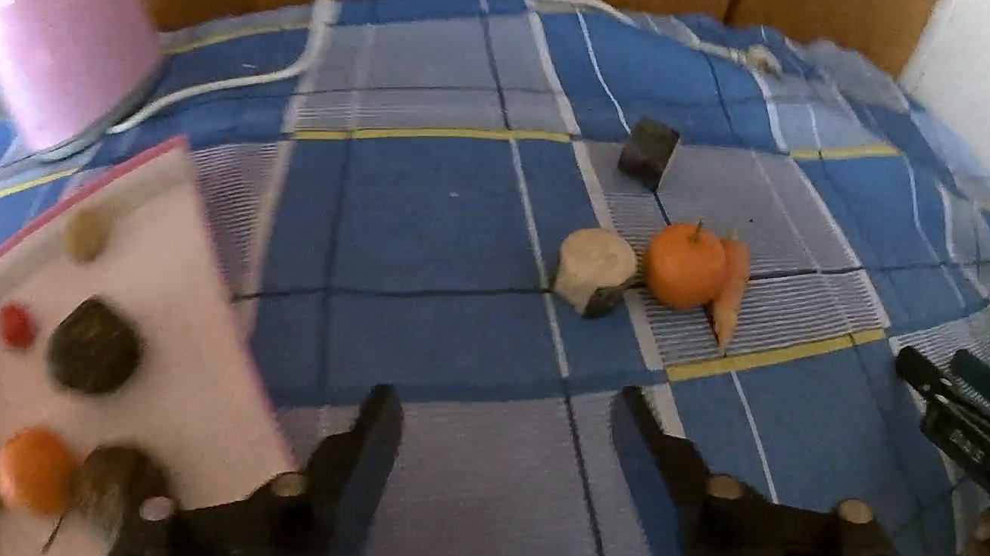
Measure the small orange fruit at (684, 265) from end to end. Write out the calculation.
True size ≈ 3.8 cm
Edges: (677, 223), (691, 307)
Size in the image = √((691 − 677)² + (307 − 223)²) = 85 px
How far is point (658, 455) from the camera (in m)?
0.083
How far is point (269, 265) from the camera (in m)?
0.194
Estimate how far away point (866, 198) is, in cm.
28.9
